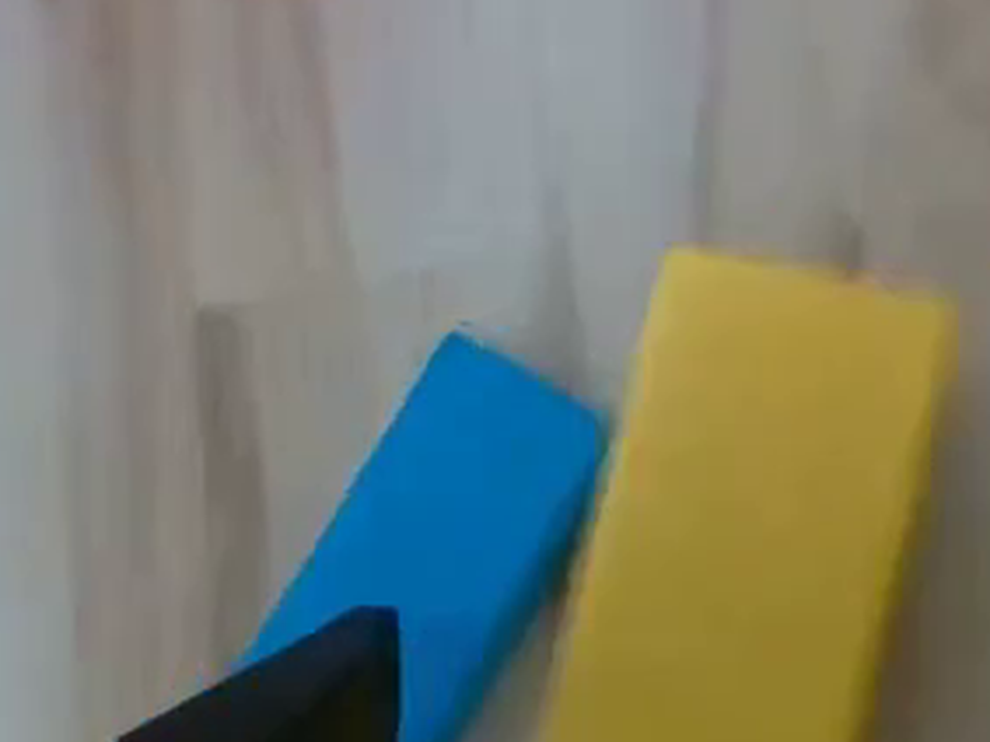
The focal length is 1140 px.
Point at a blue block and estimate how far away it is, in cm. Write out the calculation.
Pixel: (428, 554)
Opposite edges: (331, 525), (515, 640)
Size in the image = √((515 − 331)² + (640 − 525)²) = 217 px
Actual size ≈ 2.5 cm
Depth = focal length × actual size ÷ size in the image = 1140 × 2.5 ÷ 217 = 13.1 cm
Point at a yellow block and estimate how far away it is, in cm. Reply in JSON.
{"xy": [739, 579], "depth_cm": 11.0}
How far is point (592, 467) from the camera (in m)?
0.13
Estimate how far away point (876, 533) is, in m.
0.11
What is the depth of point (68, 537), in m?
0.15
